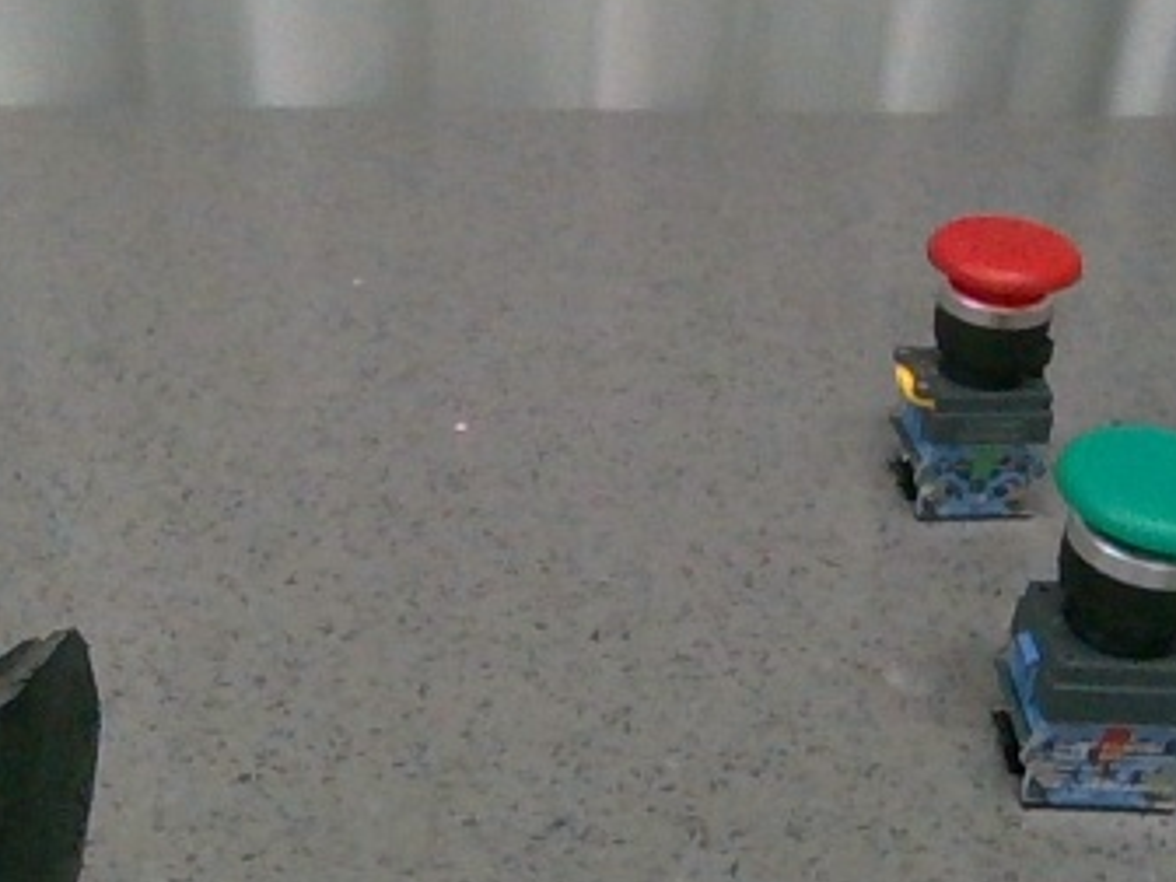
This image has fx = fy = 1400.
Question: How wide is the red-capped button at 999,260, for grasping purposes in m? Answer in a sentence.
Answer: The span of the red-capped button at 999,260 from edge to edge is 0.036 m.

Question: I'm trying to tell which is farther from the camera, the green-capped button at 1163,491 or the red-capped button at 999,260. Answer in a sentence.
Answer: Looking at the green-capped button at 1163,491 and the red-capped button at 999,260, the one further back is the red-capped button.

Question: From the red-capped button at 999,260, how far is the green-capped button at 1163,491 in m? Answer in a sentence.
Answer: Measured in 3D, the distance from the red-capped button at 999,260 to the green-capped button at 1163,491 is 0.096 m.

